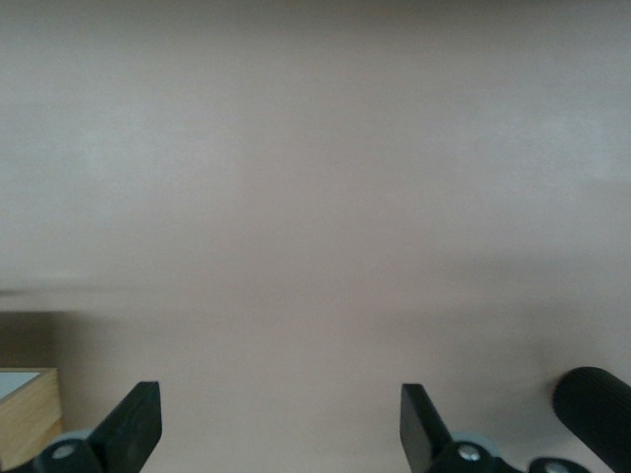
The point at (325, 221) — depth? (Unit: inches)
The depth is 22 inches.
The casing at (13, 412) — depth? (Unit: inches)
The depth is 19 inches.
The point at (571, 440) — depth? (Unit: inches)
The depth is 23 inches.
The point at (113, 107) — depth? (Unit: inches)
The depth is 21 inches.
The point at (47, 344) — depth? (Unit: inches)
The depth is 22 inches.
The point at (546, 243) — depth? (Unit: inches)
The depth is 22 inches.
